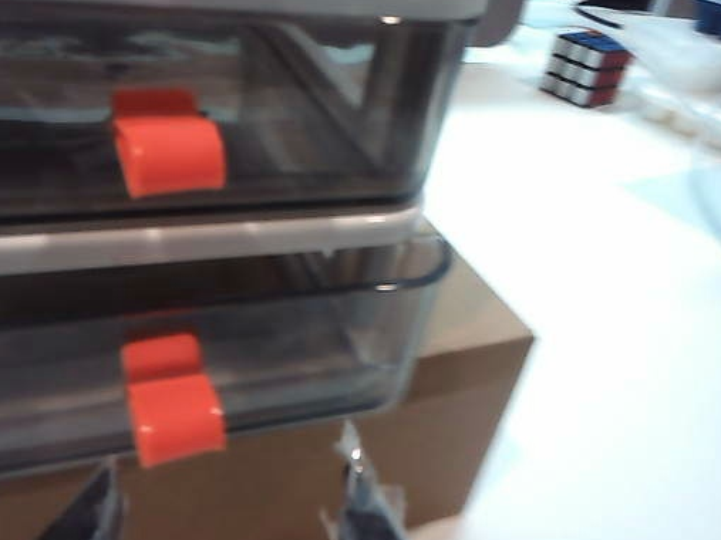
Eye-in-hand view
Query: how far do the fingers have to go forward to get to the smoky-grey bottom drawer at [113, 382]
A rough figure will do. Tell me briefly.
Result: 46 millimeters forward.
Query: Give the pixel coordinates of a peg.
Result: This image doesn't seem to have a peg in it.
